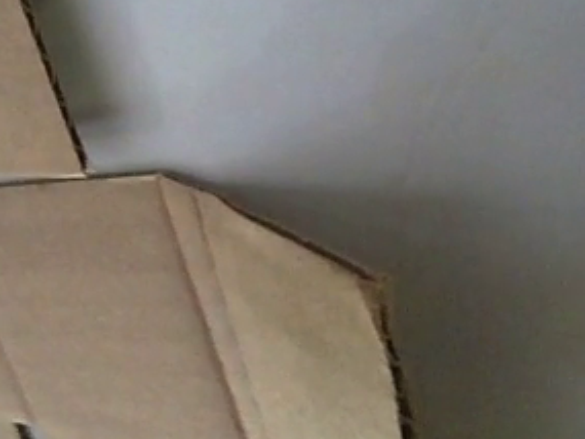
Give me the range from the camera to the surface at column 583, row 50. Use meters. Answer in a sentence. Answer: The distance between the lens and the surface at column 583, row 50 is 0.083 meters.
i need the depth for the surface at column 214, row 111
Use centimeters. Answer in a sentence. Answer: From the viewpoint of this photo, the surface at column 214, row 111 is 10.8 centimeters away.
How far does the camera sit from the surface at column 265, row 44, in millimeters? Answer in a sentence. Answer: The estimated depth of the surface at column 265, row 44 from the camera is 99 millimeters.
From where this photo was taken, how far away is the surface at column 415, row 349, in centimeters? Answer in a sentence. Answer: The estimated depth of the surface at column 415, row 349 from the camera is 11.1 centimeters.
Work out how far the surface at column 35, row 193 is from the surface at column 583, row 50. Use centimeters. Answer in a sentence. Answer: The real-world distance between the surface at column 35, row 193 and the surface at column 583, row 50 is approximately 8.8 centimeters.
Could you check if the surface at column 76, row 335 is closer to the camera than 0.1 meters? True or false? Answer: False.
